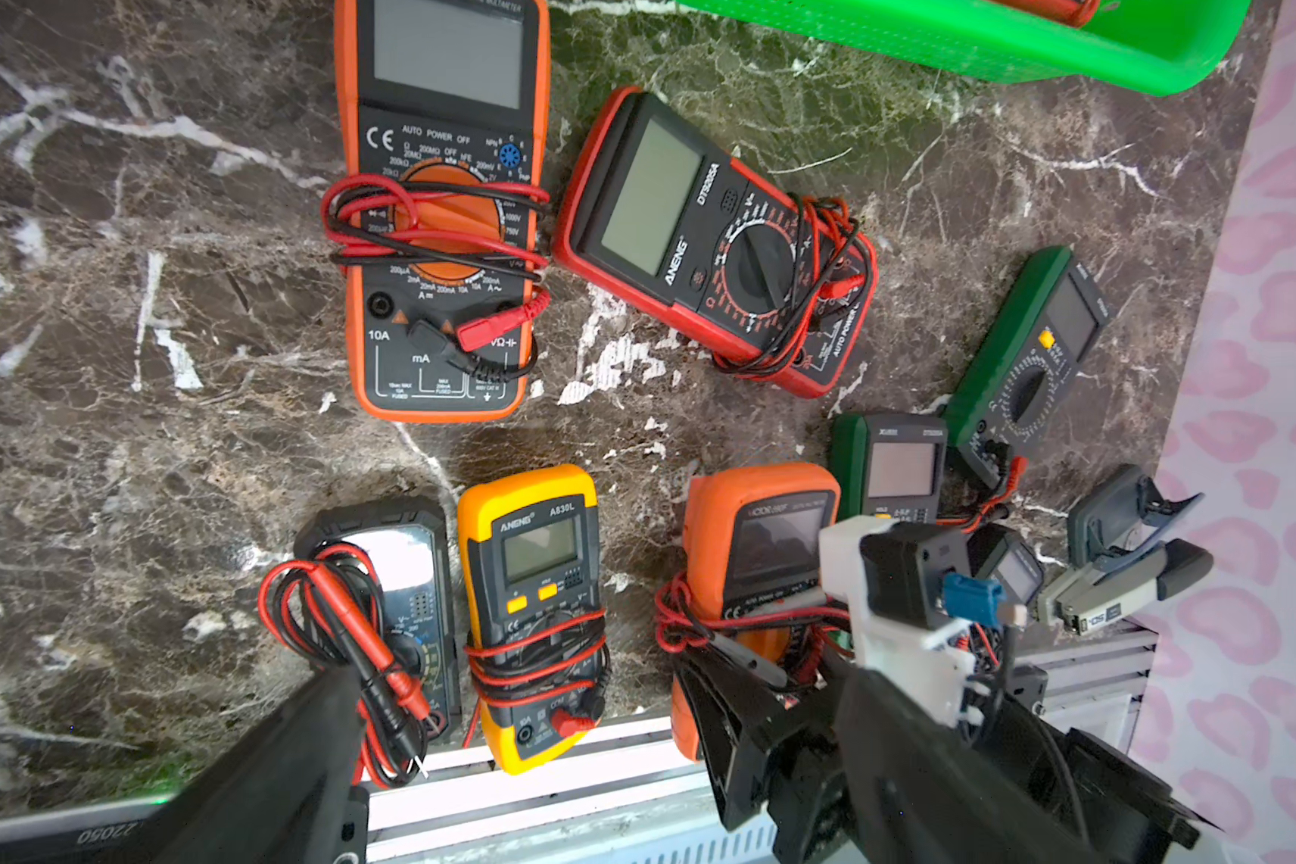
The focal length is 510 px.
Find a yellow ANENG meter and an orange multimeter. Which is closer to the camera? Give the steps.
Yellow ANENG meter: at (527, 518), depth ≈ 24.2 cm
Orange multimeter: at (441, 23), depth ≈ 19.4 cm
Depths: 19.4 < 24.2
Closer to the camera: orange multimeter
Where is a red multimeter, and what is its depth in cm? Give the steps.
Position in the image: (754, 269)
Opposite edges: (673, 327), (759, 177)
Apparent size = √((759 - 673)² + (327 - 177)²) = 173 px
Actual size ≈ 8.5 cm
Distance = focal length · actual size / apparent size = 510 · 8.5 / 173 = 25.1 cm
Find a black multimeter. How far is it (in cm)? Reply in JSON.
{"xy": [885, 458], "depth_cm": 34.0}
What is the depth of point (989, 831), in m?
0.063
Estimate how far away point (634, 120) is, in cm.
23.4
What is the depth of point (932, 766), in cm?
7.3
